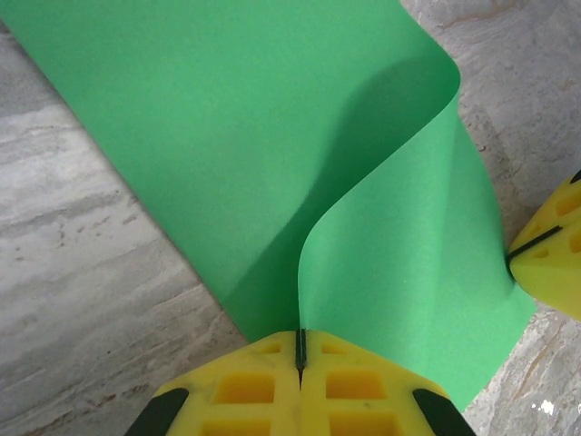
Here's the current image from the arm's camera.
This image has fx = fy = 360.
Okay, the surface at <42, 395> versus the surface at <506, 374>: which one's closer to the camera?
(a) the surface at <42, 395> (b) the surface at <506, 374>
(a)
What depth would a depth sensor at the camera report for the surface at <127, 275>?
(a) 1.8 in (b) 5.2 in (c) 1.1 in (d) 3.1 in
(d)
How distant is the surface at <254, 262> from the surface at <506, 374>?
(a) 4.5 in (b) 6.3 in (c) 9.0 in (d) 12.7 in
(a)
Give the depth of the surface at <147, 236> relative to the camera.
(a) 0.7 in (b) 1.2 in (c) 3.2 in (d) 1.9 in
(c)
